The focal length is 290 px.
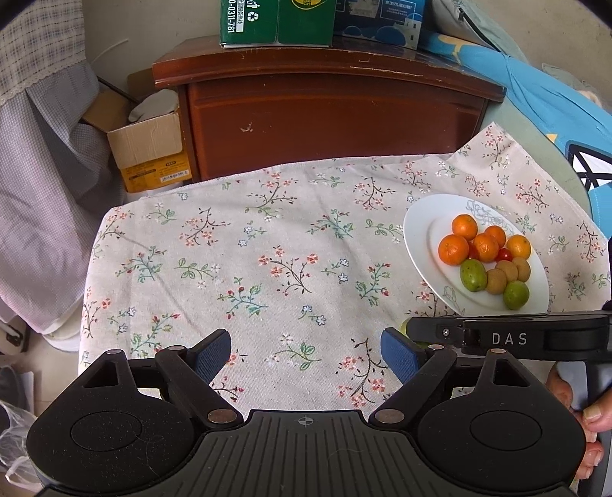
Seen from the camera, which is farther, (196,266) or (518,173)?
(518,173)

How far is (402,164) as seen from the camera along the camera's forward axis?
1.309 ft

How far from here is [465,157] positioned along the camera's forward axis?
40.1cm

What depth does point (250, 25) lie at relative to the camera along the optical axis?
0.663ft

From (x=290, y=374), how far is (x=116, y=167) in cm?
45.9

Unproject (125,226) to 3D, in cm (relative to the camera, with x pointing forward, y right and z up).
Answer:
(27.9, -20.9, 4.3)

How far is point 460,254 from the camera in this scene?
257 mm

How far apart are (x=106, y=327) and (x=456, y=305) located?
0.32 metres

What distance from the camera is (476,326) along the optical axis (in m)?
0.15

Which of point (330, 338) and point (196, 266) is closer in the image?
point (330, 338)

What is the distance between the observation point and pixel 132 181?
421 millimetres

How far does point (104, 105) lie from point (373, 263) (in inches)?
21.56

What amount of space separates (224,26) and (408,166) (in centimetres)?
32.1

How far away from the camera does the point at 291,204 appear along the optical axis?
0.32 metres

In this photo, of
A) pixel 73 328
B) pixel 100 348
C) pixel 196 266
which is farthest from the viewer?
pixel 73 328

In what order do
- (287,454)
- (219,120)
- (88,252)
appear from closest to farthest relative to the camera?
(287,454)
(219,120)
(88,252)

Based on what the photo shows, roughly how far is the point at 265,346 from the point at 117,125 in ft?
1.55

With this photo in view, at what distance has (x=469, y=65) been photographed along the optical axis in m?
0.36

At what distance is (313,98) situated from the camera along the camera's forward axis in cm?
29.2

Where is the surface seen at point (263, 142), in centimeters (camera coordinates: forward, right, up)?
(32.2, -5.3, 14.7)

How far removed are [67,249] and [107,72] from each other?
445mm

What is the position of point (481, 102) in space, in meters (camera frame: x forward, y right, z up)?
(0.341, 0.281, 0.261)

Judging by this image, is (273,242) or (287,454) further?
(273,242)
